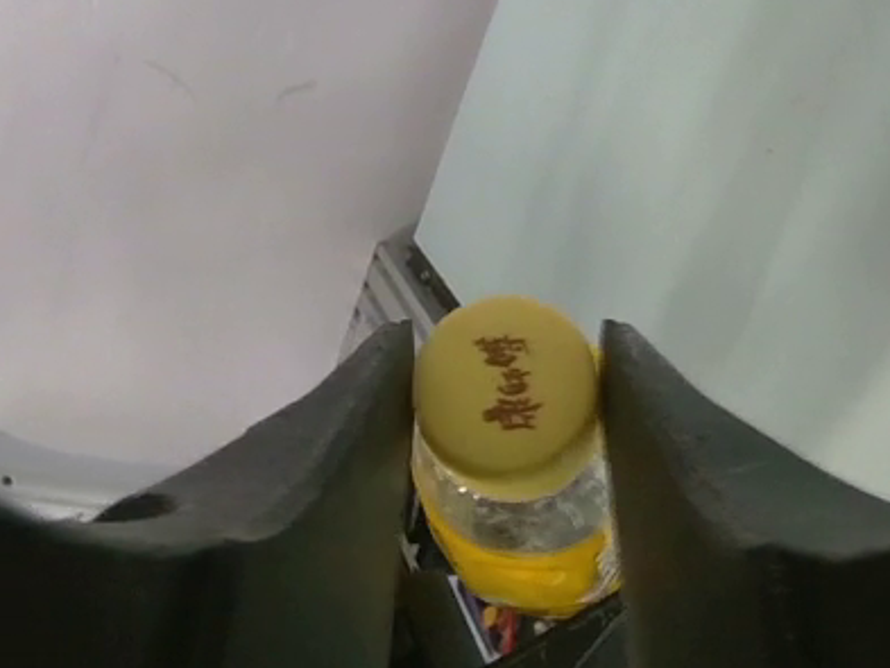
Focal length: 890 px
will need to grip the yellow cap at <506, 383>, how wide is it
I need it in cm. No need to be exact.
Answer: 3 centimeters.
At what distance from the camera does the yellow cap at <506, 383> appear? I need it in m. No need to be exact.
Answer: 0.13 meters.
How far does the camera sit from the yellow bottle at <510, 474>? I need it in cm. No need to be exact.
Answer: 13 centimeters.
